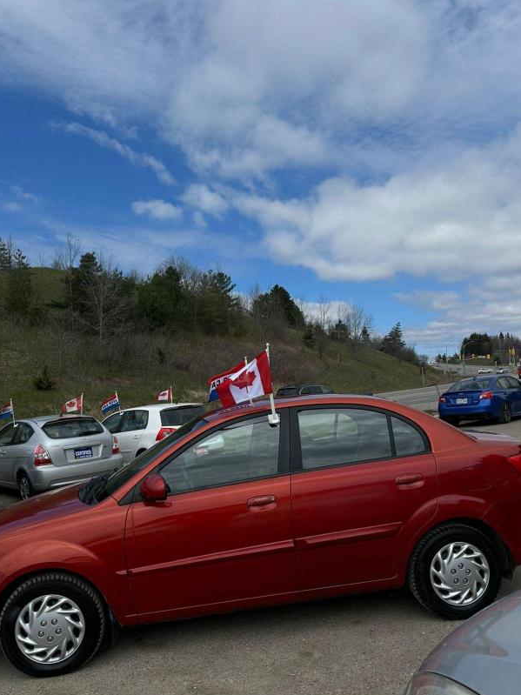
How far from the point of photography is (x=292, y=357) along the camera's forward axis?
70.9 m

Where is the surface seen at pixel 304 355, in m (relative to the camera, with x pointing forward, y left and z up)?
(76.06, -5.63, -1.03)

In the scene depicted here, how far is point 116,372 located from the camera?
43952mm

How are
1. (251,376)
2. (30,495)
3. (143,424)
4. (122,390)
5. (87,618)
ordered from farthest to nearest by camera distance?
(122,390) → (143,424) → (30,495) → (251,376) → (87,618)

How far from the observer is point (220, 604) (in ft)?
12.5

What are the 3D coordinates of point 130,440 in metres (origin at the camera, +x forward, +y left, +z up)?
(11.91, 2.63, -1.89)

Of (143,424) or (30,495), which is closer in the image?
(30,495)

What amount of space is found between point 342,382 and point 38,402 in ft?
132

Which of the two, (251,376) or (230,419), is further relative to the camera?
(251,376)

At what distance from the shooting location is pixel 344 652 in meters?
3.69

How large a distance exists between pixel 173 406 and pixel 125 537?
8447mm

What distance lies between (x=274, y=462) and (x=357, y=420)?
0.71m

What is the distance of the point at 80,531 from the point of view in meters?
3.68

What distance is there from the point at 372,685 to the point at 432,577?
996 millimetres

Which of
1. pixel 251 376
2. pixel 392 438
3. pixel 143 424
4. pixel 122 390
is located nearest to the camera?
pixel 392 438

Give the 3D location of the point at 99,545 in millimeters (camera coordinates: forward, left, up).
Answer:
(3668, 1010, -1245)

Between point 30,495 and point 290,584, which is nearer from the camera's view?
point 290,584

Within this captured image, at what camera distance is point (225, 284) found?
7220 centimetres

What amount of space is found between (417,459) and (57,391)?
34.6 metres

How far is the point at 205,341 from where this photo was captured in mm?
64230

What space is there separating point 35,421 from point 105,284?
4165 centimetres

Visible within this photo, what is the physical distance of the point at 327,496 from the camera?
12.9 feet

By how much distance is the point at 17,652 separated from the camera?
11.7 feet
